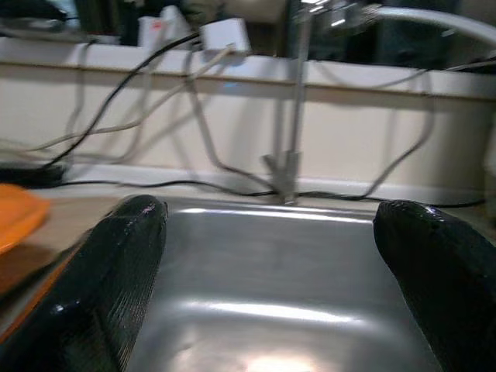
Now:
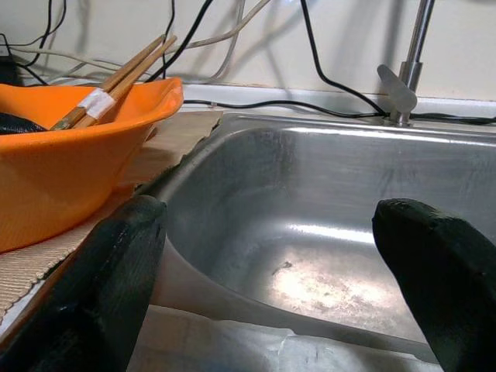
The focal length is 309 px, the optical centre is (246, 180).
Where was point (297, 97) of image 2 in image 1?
[201, 177]
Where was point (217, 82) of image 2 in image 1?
[125, 163]
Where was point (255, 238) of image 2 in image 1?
[155, 320]
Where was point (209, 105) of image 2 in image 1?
[116, 184]
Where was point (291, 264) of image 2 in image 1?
[190, 345]
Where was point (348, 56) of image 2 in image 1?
[244, 143]
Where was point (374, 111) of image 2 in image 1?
[270, 189]
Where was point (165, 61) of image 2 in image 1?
[71, 143]
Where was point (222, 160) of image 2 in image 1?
hidden
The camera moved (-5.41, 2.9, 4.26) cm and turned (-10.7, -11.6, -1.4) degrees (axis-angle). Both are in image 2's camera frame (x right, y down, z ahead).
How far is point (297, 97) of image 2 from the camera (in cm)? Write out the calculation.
Same point in image 1: (201, 177)
Lens distortion: small
With the camera's turn undone = (201, 177) rotated by (10.7, 11.6, 1.4) degrees = (265, 118)
Shift in x = 265 - 297 = -32 px
Pixels from centre = 265 - 246 = 19 px
Depth = (focal length · move right - pixels from centre · move ahead) / shift = (309 · (-5.41) - 19 · 4.26) / (-32) = (-1671.69 - 80.94) / (-32) = -1752.63 / (-32) = 54.8 cm
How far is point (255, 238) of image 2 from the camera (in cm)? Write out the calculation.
Same point in image 1: (155, 320)
Lens distortion: small
With the camera's turn undone = (155, 320) rotated by (10.7, 11.6, 1.4) degrees = (221, 250)
Shift in x = 221 - 255 = -34 px
Pixels from centre = 221 - 246 = -25 px
Depth = (focal length · move right - pixels from centre · move ahead) / shift = (309 · (-5.41) - (-25) · 4.26) / (-34) = (-1671.69 - (-106.5)) / (-34) = -1565.19 / (-34) = 46.0 cm
